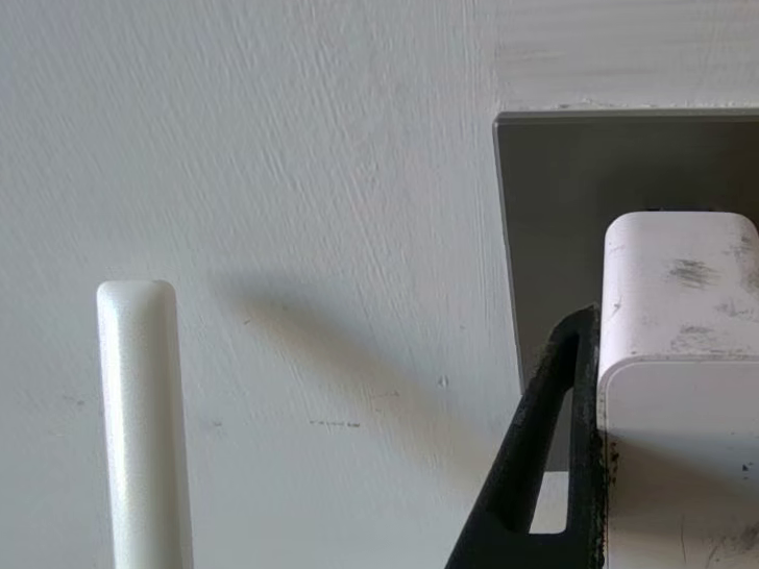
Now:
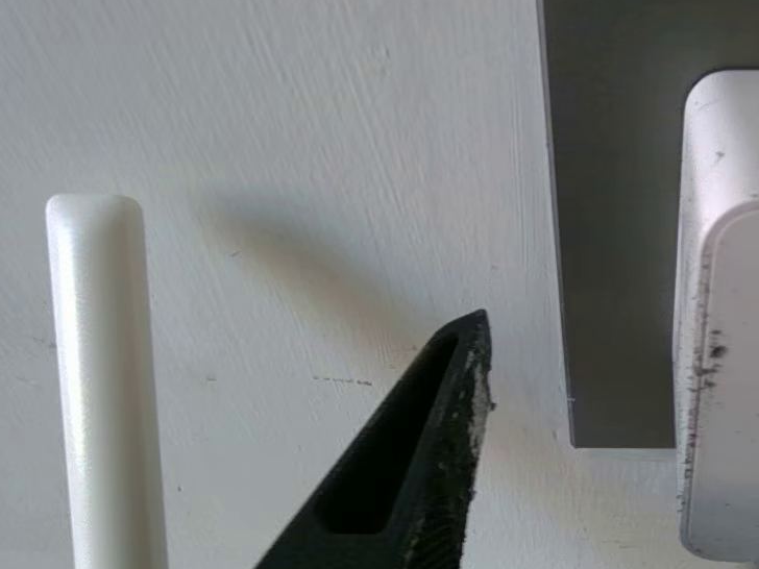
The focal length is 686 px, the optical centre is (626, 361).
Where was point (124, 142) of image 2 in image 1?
[157, 236]
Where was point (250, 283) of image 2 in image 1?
[258, 346]
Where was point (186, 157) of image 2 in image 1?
[208, 247]
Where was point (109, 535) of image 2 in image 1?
[149, 558]
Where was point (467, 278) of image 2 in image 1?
[440, 336]
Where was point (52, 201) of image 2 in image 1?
[102, 287]
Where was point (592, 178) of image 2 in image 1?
[540, 260]
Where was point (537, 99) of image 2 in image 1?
[495, 199]
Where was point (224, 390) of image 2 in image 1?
[231, 435]
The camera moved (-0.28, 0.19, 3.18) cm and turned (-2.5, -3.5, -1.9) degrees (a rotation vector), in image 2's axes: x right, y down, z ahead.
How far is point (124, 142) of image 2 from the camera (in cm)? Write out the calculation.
In image 1: (157, 236)
Lens distortion: small
Without the rotation = (157, 236) rotated by (2.5, 3.5, 1.9) degrees = (217, 196)
Disparity in x = 217 − 124 = 93 px
Pixels from centre = 217 − 626 = -409 px
Depth = (focal length × move right − pixels from centre × move ahead) / disparity = (686 × (-0.28) − (-409) × 3.18) / 93 = (-192.08 − (-1300.62)) / 93 = 1108.54 / 93 = 11.9 cm
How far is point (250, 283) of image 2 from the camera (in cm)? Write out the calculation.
In image 1: (258, 346)
Lens distortion: small
Without the rotation = (258, 346) rotated by (2.5, 3.5, 1.9) degrees = (311, 306)
Disparity in x = 311 − 250 = 61 px
Pixels from centre = 311 − 626 = -315 px
Depth = (focal length × move right − pixels from centre × move ahead) / disparity = (686 × (-0.28) − (-315) × 3.18) / 61 = (-192.08 − (-1001.7)) / 61 = 809.62 / 61 = 13.3 cm
